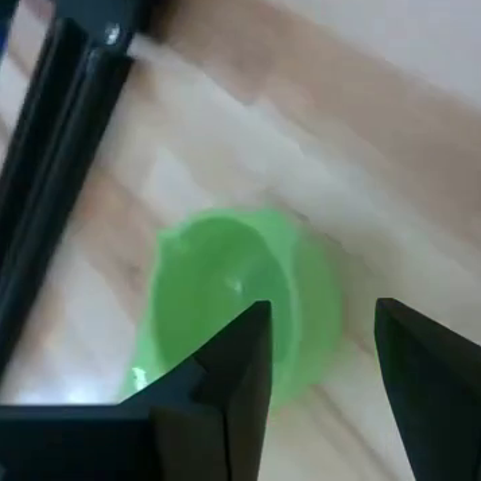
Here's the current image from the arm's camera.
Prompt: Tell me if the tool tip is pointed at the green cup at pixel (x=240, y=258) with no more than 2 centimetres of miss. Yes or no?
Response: no

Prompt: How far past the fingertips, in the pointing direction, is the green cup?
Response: about 7.6 centimetres

